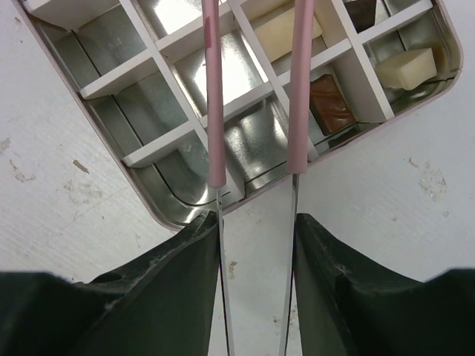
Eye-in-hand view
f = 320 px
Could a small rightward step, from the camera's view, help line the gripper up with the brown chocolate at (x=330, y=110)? yes
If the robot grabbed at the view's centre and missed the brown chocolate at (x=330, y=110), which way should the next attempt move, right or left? right
